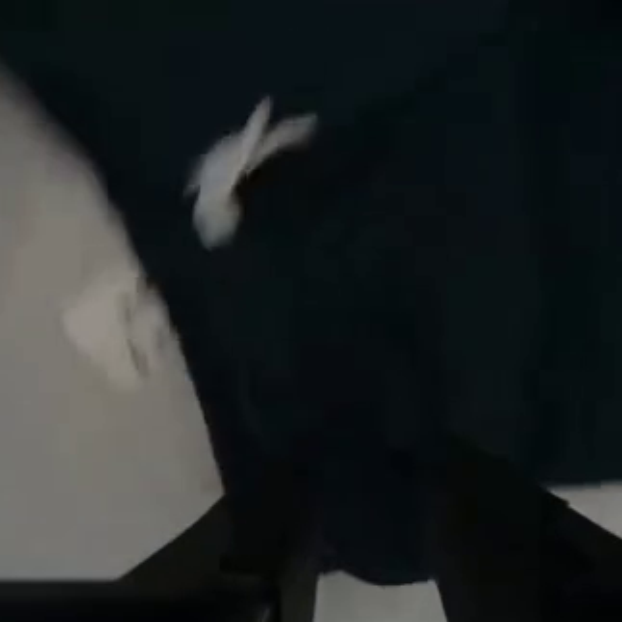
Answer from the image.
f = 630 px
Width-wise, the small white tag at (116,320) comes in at 1.6 inches.
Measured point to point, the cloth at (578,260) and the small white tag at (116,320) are 6.3 inches apart.
